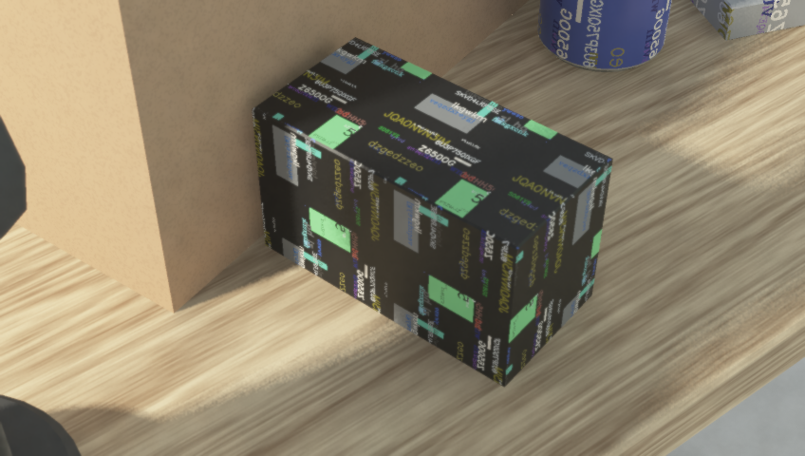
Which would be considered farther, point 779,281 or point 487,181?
point 779,281

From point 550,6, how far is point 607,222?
5.18 inches

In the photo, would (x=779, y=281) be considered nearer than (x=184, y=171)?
No

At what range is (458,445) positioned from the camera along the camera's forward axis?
46.9 cm

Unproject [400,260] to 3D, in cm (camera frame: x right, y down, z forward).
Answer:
(-0.1, 1.3, 48.6)

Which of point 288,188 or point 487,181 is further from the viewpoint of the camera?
point 288,188

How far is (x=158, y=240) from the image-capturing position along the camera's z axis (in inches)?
19.30

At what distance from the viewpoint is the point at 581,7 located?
0.61 m

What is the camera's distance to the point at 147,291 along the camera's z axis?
52.0cm

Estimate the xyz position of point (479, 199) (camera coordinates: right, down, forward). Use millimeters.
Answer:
(28, -10, 455)

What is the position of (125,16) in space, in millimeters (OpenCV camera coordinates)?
(-92, -71, 420)

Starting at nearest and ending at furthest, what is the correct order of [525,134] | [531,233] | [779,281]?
[531,233], [525,134], [779,281]

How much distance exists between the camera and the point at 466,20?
0.63 meters

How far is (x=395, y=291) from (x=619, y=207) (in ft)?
0.41

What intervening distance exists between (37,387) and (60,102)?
111mm

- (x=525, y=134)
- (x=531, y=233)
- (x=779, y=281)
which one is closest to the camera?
(x=531, y=233)

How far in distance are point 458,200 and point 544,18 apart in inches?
8.49

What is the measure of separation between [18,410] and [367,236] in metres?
0.14

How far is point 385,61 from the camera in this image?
517 millimetres

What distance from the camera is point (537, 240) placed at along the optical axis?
449mm

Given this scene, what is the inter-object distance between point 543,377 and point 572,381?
1.2 cm

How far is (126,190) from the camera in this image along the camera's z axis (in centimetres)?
48.2

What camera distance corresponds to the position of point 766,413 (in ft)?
5.40
